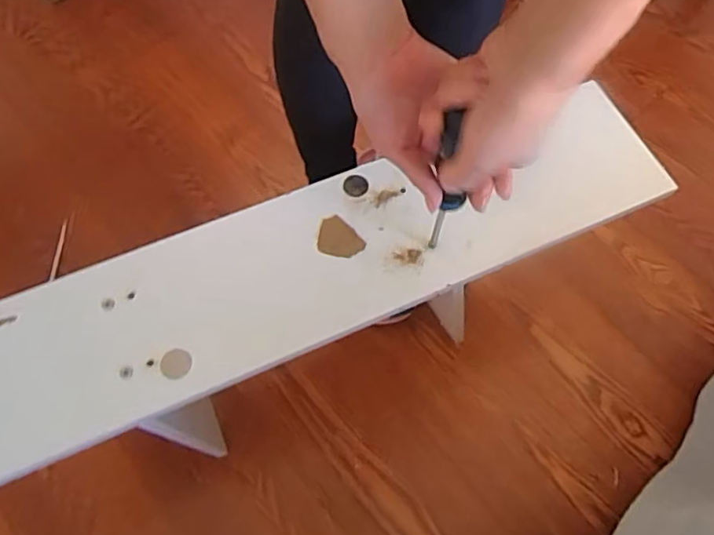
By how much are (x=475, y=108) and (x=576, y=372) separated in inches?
22.30

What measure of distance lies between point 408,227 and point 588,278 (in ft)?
1.35

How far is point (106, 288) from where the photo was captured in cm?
51.8

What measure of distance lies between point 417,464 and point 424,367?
0.392 feet

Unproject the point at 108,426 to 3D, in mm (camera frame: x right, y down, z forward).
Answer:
(-194, 123, 477)

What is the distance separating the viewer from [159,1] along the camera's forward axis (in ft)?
3.35

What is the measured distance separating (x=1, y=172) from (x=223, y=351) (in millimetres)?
651

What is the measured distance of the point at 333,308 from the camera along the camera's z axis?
0.52 metres

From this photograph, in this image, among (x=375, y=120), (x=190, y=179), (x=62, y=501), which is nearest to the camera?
(x=375, y=120)

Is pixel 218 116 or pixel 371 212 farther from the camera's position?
pixel 218 116

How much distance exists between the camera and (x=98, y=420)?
0.48 m

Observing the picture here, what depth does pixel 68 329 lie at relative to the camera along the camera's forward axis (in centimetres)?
50.3

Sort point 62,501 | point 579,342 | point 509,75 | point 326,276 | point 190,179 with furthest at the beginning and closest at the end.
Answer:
point 190,179 > point 579,342 > point 62,501 > point 326,276 > point 509,75

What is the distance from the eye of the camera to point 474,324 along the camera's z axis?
2.648ft

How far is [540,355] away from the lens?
2.607 ft

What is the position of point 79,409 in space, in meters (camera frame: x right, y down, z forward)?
(-0.218, 0.110, 0.481)

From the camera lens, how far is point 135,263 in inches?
20.71

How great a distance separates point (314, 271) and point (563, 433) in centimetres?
43.0

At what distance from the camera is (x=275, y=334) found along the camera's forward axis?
508 millimetres

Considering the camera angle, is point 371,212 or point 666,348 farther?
point 666,348

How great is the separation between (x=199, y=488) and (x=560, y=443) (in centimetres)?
45.1

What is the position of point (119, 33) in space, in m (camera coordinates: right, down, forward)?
(-0.414, -0.412, 1.017)

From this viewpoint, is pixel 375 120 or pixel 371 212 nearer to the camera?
pixel 375 120
